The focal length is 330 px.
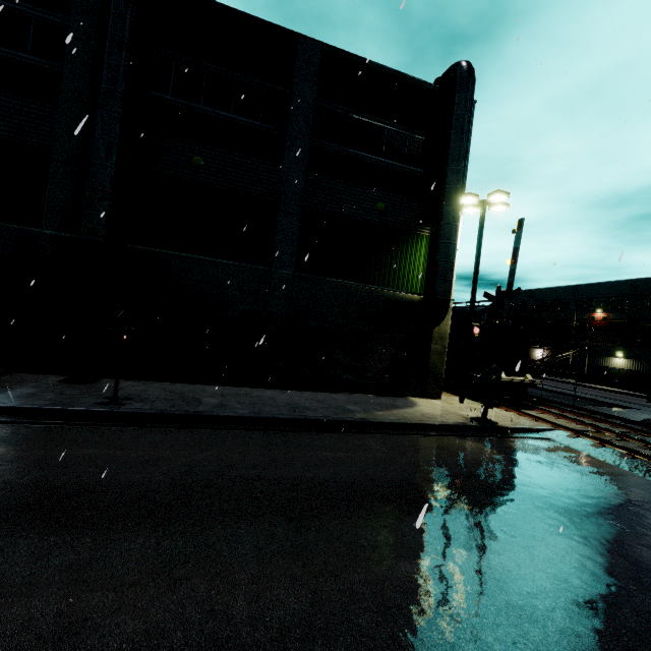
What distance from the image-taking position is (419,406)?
45.1 ft

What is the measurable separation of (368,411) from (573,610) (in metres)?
7.95

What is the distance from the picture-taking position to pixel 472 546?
4.89 m

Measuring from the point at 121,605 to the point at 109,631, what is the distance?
27 cm

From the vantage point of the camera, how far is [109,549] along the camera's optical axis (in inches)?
156

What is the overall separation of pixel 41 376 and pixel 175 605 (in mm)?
11170

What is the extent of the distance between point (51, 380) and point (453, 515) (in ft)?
40.3

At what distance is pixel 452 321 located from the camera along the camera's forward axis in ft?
62.4

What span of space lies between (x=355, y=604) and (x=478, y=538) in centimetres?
260

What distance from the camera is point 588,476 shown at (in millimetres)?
8508

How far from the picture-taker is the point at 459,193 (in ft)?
47.6

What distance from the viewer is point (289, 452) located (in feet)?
25.3

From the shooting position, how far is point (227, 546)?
4258 mm

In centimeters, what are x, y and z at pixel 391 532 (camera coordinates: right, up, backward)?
(101, -318, -501)

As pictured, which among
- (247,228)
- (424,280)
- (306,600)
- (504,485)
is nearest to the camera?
(306,600)

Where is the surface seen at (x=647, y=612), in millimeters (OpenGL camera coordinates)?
(3947, -3523, -3990)

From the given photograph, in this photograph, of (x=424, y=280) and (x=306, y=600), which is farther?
(x=424, y=280)

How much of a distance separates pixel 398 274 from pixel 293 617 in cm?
1379

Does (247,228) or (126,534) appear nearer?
(126,534)

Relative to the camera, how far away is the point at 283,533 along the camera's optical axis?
4668 mm

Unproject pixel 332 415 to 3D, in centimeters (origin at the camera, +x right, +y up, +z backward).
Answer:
(21, -291, -1052)

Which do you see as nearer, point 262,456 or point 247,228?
point 262,456

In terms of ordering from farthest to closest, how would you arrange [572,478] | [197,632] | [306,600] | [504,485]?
[572,478] > [504,485] > [306,600] > [197,632]
